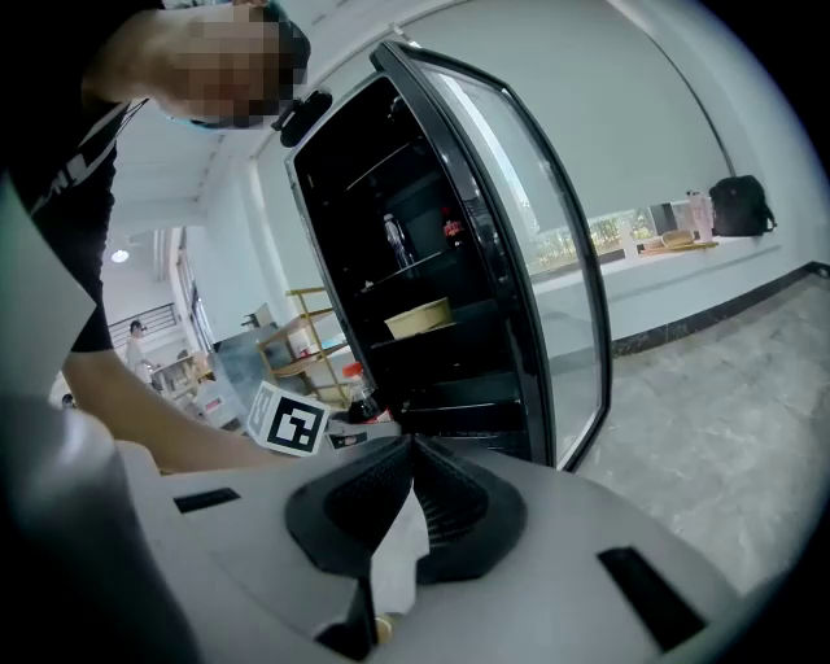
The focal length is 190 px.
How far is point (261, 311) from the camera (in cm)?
140.4
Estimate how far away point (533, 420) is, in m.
0.277
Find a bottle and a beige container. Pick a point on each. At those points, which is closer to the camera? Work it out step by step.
Bottle: pixel (396, 236), depth ~ 58.8 cm
Beige container: pixel (433, 314), depth ~ 42.6 cm
Compare the depths: 42.6 < 58.8
Closer to the camera: beige container
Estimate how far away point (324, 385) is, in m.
1.431
